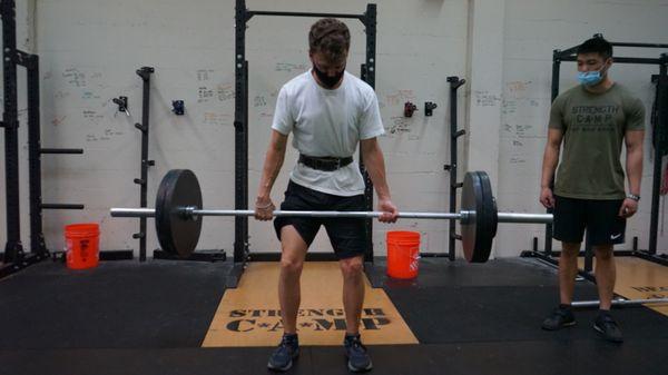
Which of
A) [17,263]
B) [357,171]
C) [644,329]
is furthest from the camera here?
[17,263]

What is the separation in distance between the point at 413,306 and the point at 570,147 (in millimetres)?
1157

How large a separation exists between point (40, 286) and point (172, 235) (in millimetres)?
1656

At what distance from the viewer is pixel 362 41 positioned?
3697 millimetres

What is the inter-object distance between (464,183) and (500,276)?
5.46 ft

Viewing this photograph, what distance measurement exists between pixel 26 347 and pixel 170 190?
98 cm

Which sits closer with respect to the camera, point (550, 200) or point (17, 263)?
point (550, 200)

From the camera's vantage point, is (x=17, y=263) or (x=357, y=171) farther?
(x=17, y=263)

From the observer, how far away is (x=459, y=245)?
3.95m

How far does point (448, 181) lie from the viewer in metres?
3.86

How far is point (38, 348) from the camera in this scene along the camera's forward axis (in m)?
2.04

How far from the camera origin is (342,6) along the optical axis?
3.65m

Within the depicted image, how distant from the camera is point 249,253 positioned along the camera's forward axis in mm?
3738

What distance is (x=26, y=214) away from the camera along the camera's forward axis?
141 inches

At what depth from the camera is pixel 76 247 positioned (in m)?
3.36

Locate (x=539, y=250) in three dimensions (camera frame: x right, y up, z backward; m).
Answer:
(1.70, -0.53, -3.99)

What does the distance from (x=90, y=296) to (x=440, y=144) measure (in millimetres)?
2667

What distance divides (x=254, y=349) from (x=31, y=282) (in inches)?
72.5

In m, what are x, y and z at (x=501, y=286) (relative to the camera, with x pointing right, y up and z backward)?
(1.08, -0.64, -3.09)

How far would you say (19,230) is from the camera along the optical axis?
11.1 feet

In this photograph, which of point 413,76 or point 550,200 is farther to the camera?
point 413,76

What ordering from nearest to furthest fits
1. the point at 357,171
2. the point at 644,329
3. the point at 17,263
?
the point at 357,171 < the point at 644,329 < the point at 17,263

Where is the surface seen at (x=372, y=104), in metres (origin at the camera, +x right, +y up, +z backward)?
(0.15, 0.32, -1.85)
